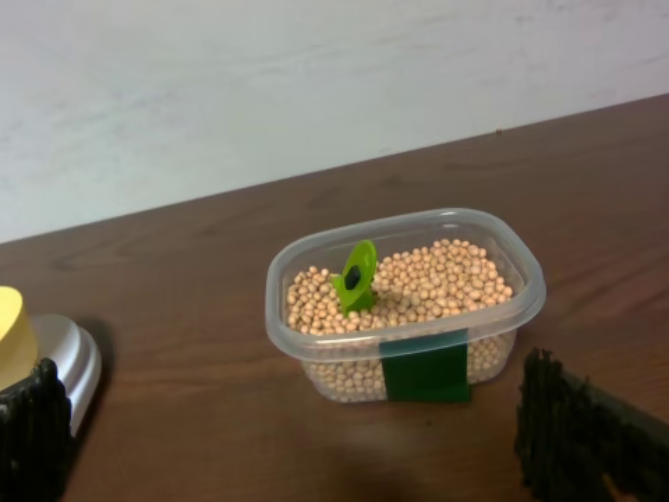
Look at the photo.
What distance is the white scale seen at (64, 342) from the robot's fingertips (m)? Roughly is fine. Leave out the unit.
0.31
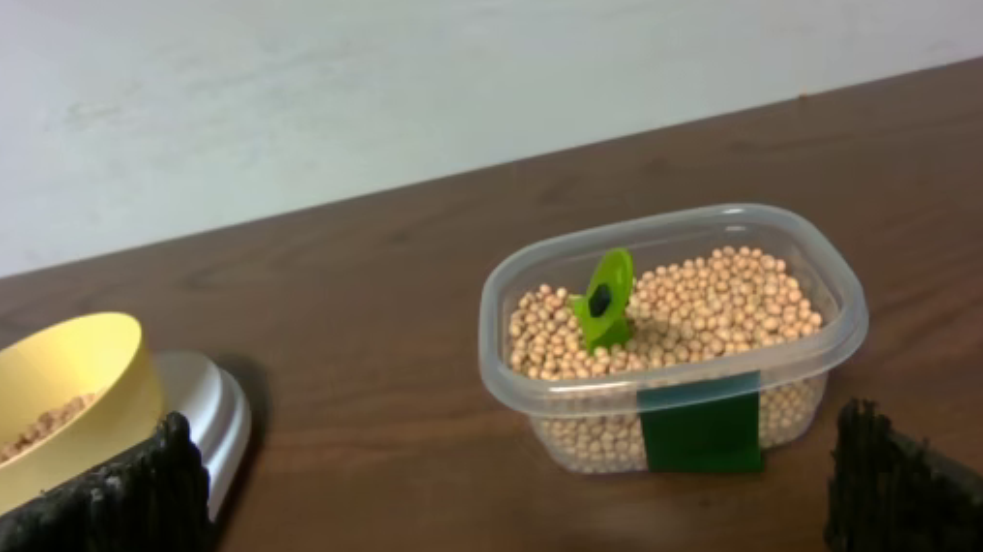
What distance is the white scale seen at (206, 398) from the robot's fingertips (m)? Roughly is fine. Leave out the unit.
0.31
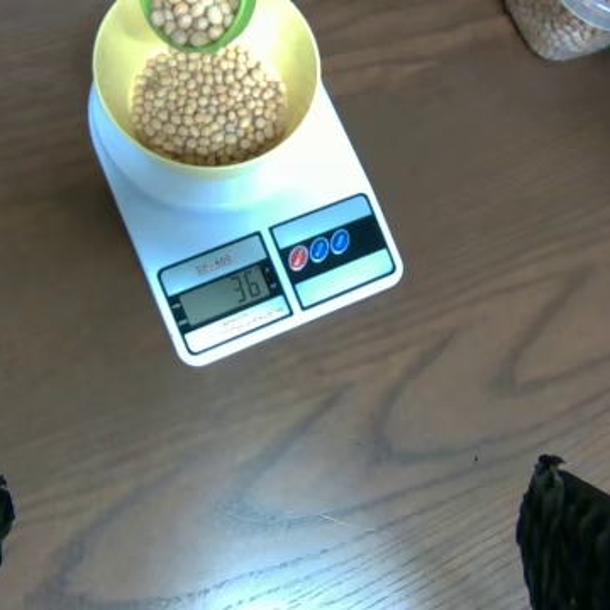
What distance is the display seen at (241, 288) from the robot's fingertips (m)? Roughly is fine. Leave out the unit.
0.24
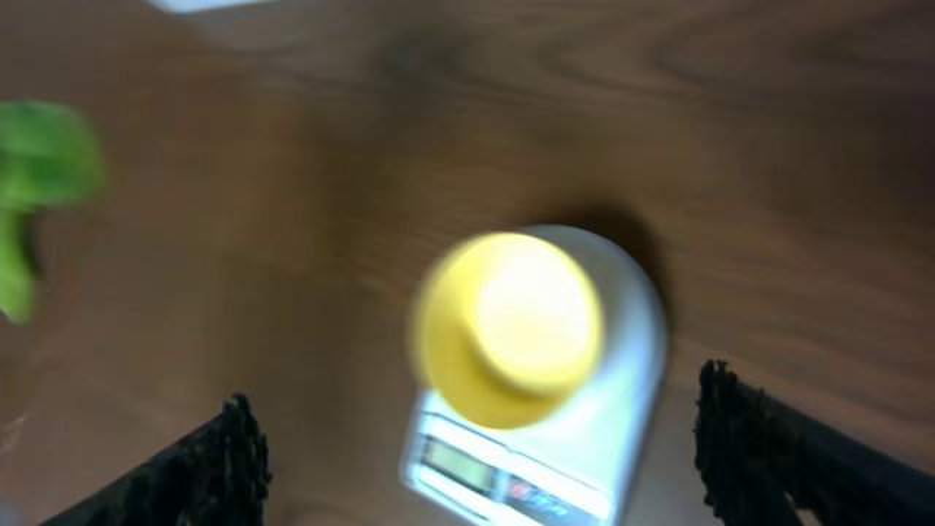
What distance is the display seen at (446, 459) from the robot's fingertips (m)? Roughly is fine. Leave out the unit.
0.28
